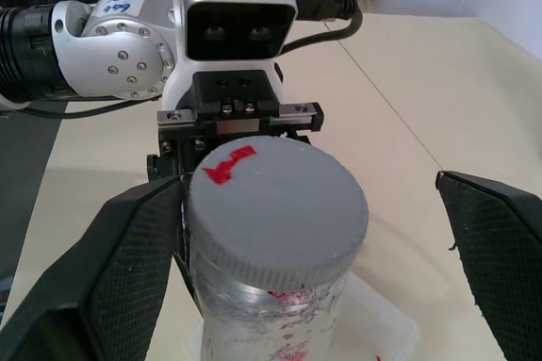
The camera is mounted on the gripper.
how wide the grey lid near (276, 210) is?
I'd estimate 1.8 in.
